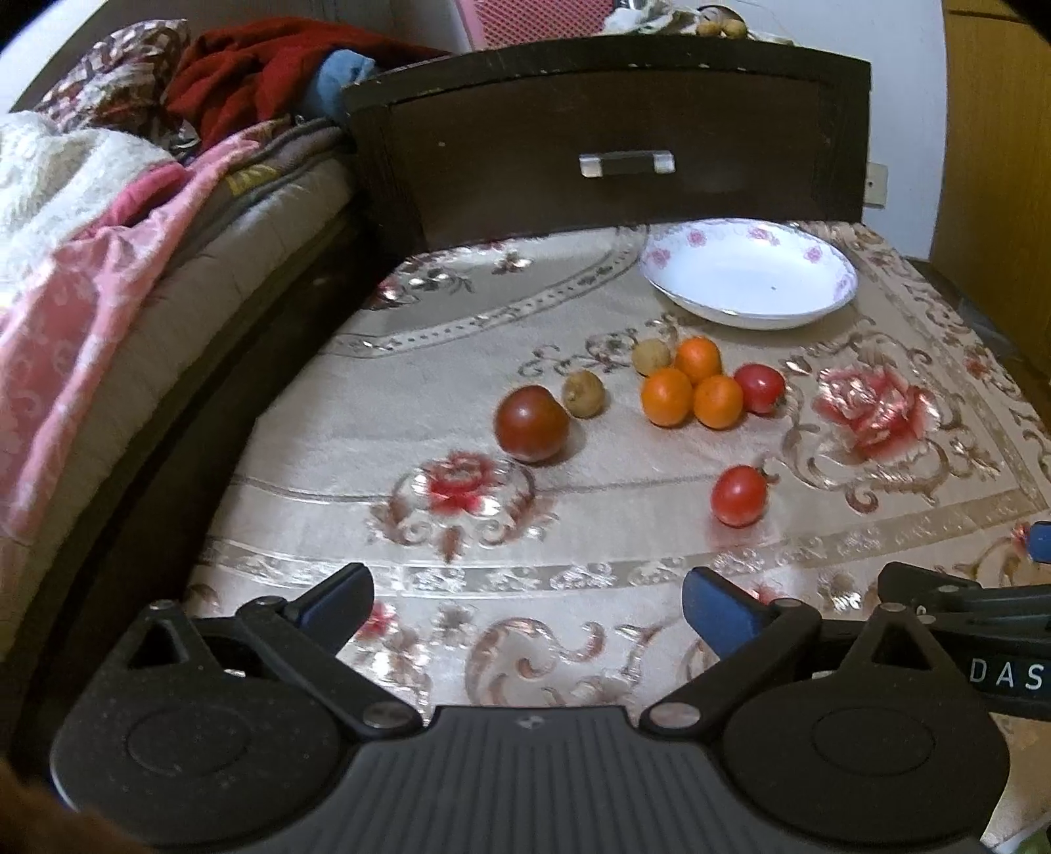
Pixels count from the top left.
Prompt: Before I do anything, I need to know how wide the dark red tomato is. Use centimeters.
Response: 3.9

Prompt: How much distance separates the camera from the dark red tomato, in centimeters?
Response: 25.5

Prompt: Checking: how far is the empty white floral bowl from my camera right now, in centimeters?
Response: 37.1

